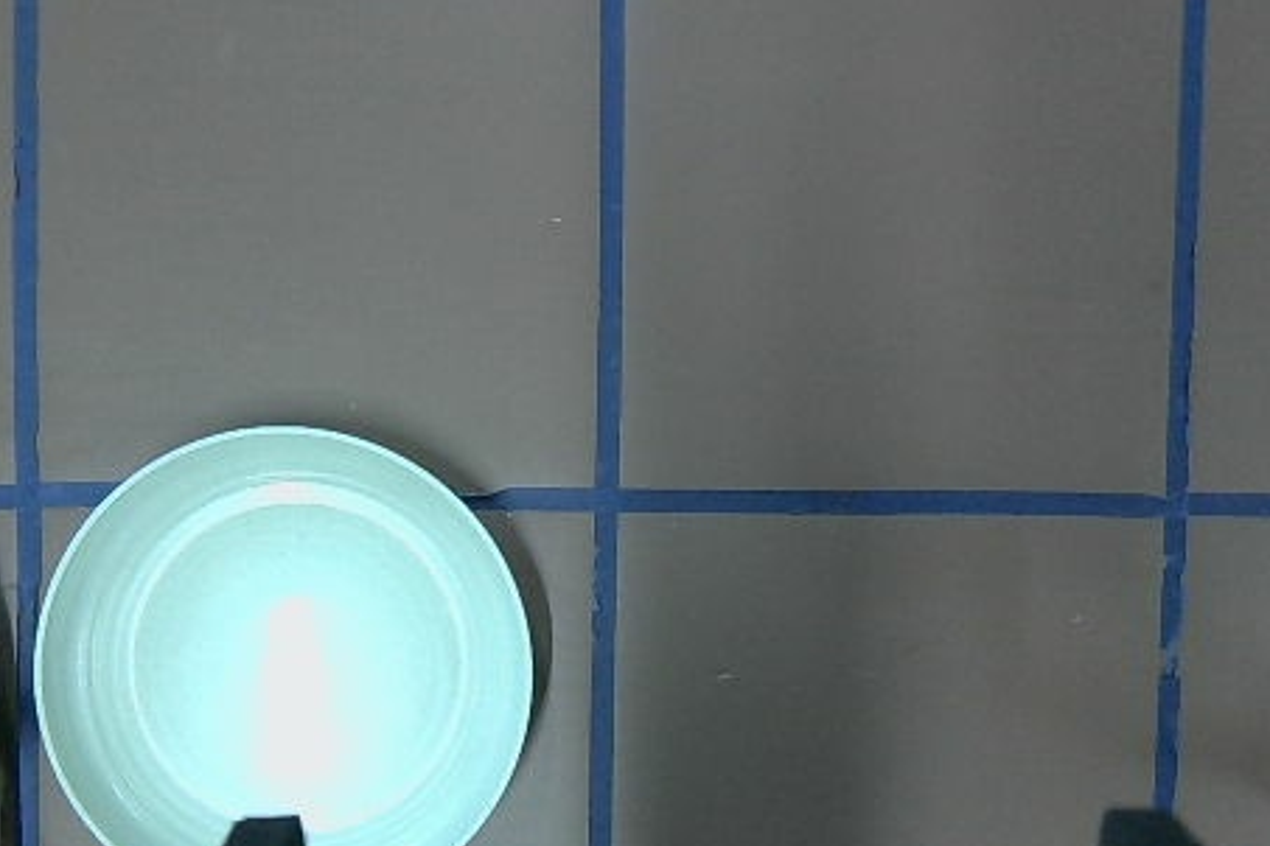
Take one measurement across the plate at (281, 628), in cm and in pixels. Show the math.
Physical span ≈ 19.4 cm
Edges: (36, 636), (528, 698)
Apparent span = √((528 - 36)² + (698 - 636)²) = 496 px
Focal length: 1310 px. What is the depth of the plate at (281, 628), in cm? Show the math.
Distance = focal length · physical span / apparent span = 1310 · 19.4 / 496 = 51.2 cm
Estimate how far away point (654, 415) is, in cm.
53.6
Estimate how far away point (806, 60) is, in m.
0.529
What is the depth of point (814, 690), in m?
0.543
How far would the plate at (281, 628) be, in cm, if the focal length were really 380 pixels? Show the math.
Distance = focal length · physical span / apparent span = 380 · 19.4 / 496 = 14.9 cm
